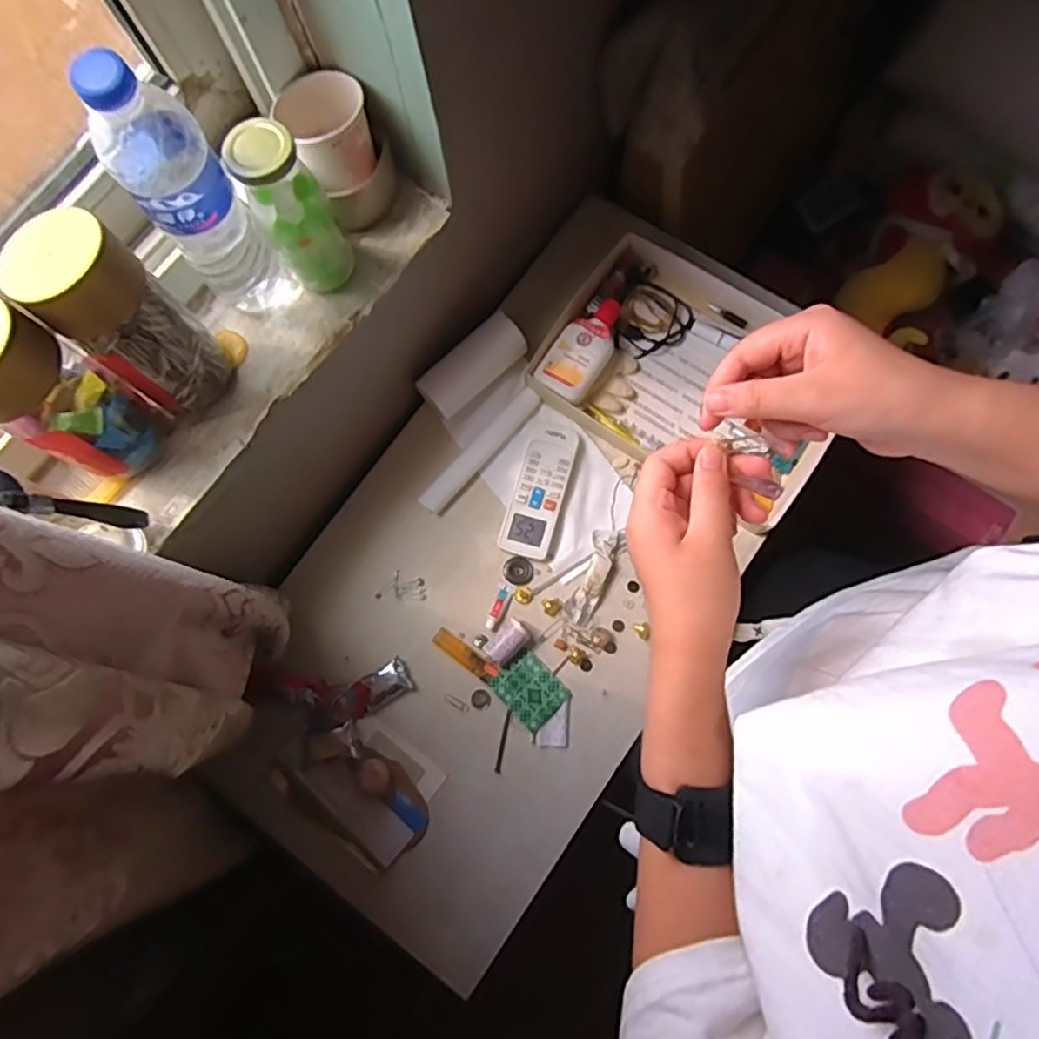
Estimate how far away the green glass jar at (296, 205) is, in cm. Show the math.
Edges: (240, 123), (341, 288)
True size parallel to the image plane ~ 15.1 cm
Apparent size = sqrt((341 - 240)**2 + (288 - 123)**2) = 193 px
Focal length ~ 650 px
Depth = focal length * true size / apparent size = 650 * 15.1 / 193 = 50.9 cm
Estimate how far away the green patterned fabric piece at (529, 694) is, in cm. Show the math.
Edges: (502, 667), (552, 717)
True size parallel to the image plane ~ 7.3 cm
Apparent size = sqrt((552 - 502)**2 + (717 - 667)**2) = 71 px
Depth = focal length * true size / apparent size = 650 * 7.3 / 71 = 66.8 cm
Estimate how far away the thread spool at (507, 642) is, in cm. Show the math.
Edges: (489, 661), (525, 625)
True size parallel to the image plane ~ 5.3 cm
Apparent size = sqrt((525 - 489)**2 + (661 - 625)**2) = 51 px
Depth = focal length * true size / apparent size = 650 * 5.3 / 51 = 67.5 cm
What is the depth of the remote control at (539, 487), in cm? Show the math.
Edges: (557, 430), (521, 557)
True size parallel to the image plane ~ 14.5 cm
Apparent size = sqrt((557 - 521)**2 + (557 - 430)**2) = 132 px
Depth = focal length * true size / apparent size = 650 * 14.5 / 132 = 71.4 cm
